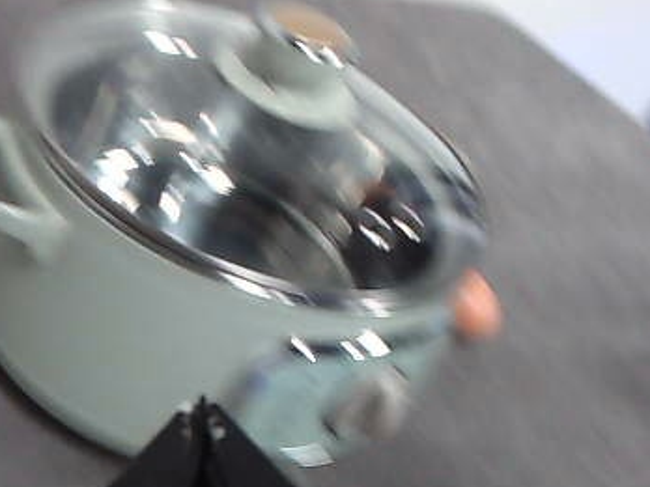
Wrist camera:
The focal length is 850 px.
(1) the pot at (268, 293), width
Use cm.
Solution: That'd be about 24.5 cm.
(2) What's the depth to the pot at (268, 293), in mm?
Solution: That's 321 mm.
